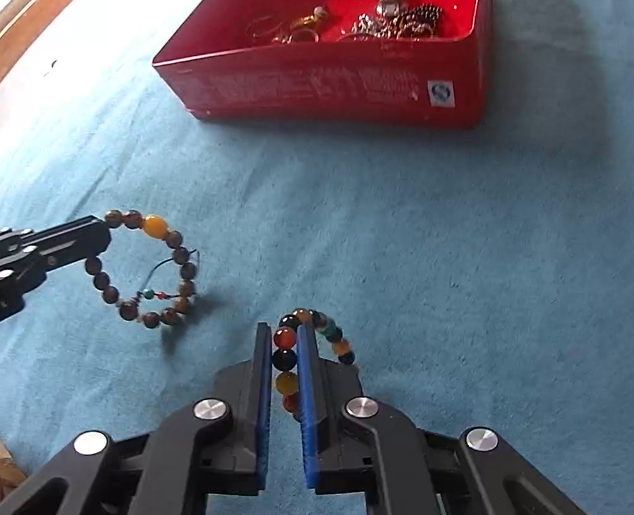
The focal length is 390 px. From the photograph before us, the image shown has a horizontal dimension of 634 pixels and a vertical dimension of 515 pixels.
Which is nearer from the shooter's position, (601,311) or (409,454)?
(409,454)

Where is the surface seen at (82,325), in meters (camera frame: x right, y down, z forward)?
(-0.184, 0.057, 0.265)

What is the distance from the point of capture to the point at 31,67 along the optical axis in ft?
3.520

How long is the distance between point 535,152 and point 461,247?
0.077 metres

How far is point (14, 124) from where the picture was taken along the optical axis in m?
0.557

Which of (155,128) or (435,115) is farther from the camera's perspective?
(155,128)

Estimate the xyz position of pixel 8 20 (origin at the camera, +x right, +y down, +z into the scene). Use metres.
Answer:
(-1.198, -0.928, 0.949)

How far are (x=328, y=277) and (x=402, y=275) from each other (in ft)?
0.134

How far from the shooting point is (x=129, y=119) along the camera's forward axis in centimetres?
35.8

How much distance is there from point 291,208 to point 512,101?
163 millimetres

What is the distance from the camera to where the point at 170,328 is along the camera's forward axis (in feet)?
0.771

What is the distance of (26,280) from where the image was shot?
0.150m

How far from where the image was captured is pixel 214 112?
0.297 metres

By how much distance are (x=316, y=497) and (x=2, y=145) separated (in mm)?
782

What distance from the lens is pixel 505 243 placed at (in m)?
0.186

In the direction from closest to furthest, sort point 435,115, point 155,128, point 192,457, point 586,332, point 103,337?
point 192,457 < point 586,332 < point 435,115 < point 103,337 < point 155,128

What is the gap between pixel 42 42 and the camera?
42.45 inches
